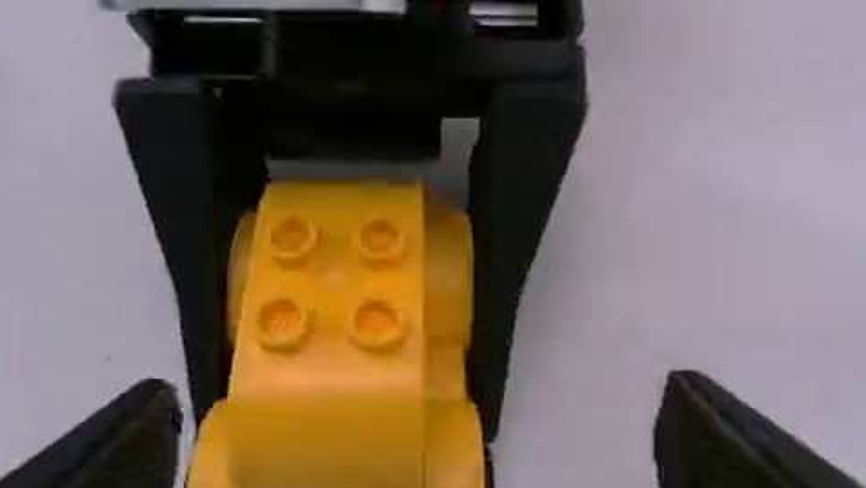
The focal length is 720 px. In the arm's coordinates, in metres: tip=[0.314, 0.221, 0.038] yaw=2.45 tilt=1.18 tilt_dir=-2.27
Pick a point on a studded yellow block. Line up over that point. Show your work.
Studded yellow block: pixel (337, 472)
Spot straight below the gripper: (419, 480)
Gap right in the image ≈ -0.013 m
Gap up in the image ≈ 0.001 m
Image right, in the arm's axes = (cos(yaw), sin(yaw)) = (cos(2.45), sin(2.45)) = (-0.770, 0.638)
Image up, in the arm's axes = (-sin(yaw), cos(yaw)) = (-0.638, -0.770)
Move = gap right · image right + gap up · image up = -0.013 · (-0.770, 0.638) + 0.001 · (-0.638, -0.770) = (0.009, -0.009) m
Target = tip + move = (0.314, 0.221) + (0.009, -0.009) = (0.323, 0.212) m
Distance to move = √(0.009² + (-0.009)²) = 0.013 m
Lined up before moving (within 0.02 m)? 0.013 < 0.02, so yes
